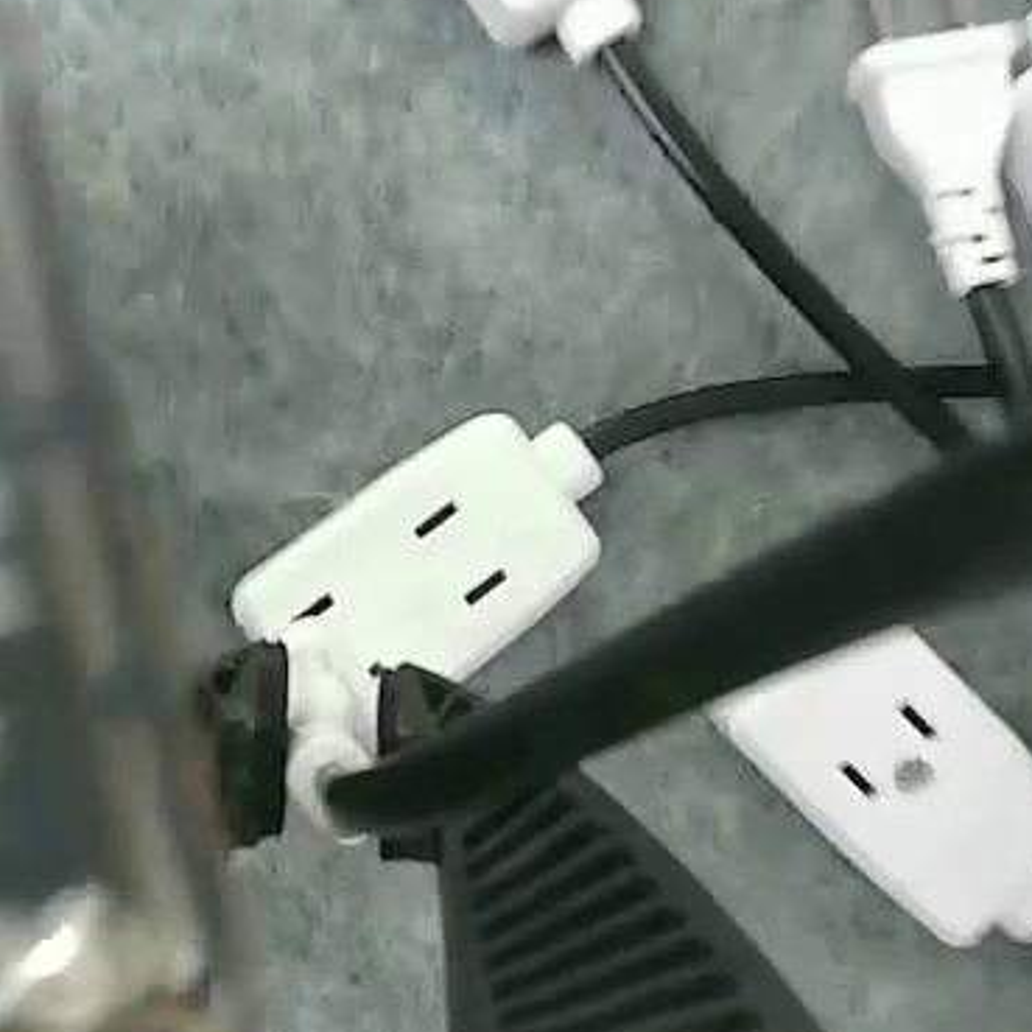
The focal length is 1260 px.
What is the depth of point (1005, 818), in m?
0.182
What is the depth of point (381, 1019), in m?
0.201
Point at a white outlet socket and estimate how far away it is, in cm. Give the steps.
Position in the image: (415, 555)
Edge pixels: (371, 481), (496, 653)
Size in the image = sqrt((496 - 371)^2 + (653 - 481)^2) = 213 px
Physical size: about 3.1 cm
Depth = focal length * physical size / size in the image = 1260 * 3.1 / 213 = 18.3 cm
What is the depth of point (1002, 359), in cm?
19.2
